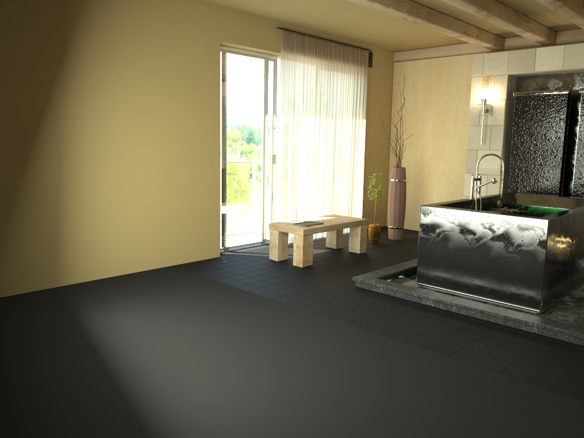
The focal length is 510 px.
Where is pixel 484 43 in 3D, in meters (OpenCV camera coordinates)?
(2.33, -2.03, 6.13)

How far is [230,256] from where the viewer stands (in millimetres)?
5663

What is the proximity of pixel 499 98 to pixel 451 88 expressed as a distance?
90 cm

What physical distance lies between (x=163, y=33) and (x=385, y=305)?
3.25 metres

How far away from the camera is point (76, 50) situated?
4.27 m

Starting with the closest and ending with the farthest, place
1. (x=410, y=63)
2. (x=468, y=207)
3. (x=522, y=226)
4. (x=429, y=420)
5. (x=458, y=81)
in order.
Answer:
(x=429, y=420) → (x=522, y=226) → (x=468, y=207) → (x=458, y=81) → (x=410, y=63)

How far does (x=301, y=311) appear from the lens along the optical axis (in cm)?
388

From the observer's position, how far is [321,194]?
22.0 ft

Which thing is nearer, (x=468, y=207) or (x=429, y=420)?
(x=429, y=420)

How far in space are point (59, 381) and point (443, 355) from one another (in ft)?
7.25

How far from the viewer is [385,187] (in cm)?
785

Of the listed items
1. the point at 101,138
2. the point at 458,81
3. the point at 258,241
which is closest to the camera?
the point at 101,138

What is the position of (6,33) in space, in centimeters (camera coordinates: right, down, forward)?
(-219, -136, 388)

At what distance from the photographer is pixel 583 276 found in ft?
15.1

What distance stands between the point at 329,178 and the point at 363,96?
4.39ft

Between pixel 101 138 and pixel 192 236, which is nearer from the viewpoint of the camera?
pixel 101 138

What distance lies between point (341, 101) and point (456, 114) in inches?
64.7

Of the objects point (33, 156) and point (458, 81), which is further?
point (458, 81)

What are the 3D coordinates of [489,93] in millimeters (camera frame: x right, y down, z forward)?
(2475, -1483, 6352)

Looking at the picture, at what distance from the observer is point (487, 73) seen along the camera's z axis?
6.35m

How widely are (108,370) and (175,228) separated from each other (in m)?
2.46

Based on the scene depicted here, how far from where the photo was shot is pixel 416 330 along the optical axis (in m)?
3.52

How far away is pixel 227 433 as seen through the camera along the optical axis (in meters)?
2.24
